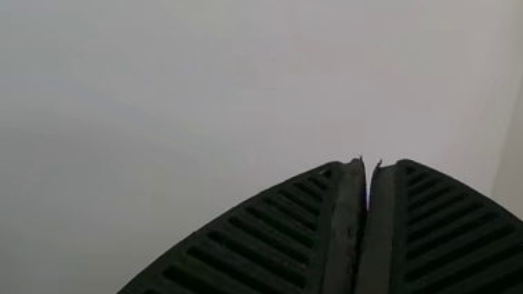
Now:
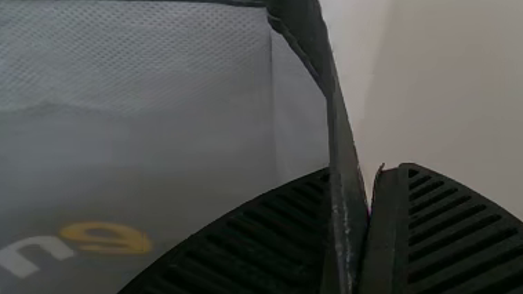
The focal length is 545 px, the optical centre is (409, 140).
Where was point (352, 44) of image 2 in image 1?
[474, 158]
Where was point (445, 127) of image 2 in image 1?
out of view
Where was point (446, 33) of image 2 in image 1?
out of view
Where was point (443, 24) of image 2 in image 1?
out of view
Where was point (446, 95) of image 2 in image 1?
out of view
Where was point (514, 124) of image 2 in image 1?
out of view
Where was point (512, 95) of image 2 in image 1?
out of view
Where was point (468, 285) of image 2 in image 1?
on the gripper
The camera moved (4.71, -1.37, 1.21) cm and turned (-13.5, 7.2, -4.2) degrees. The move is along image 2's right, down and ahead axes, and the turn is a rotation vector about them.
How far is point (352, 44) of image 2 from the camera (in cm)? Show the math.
Same point in image 1: (474, 158)
Lens distortion: small
Without the rotation = (474, 158) rotated by (13.5, -7.2, 4.2) degrees = (409, 31)
Shift in x = 409 − 352 = 57 px
Pixels from centre = 409 − 409 = 0 px
Depth = (focal length × move right − pixels from centre × move ahead) ÷ shift = (545 × 4.71 − 0 × 1.21) ÷ 57 = (2566.95 − 0) ÷ 57 = 2566.95 ÷ 57 = 45.0 cm
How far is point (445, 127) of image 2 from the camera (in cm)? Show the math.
Same point in image 1: out of view, so can't triangulate
Estimated depth ≈ 40.9 cm
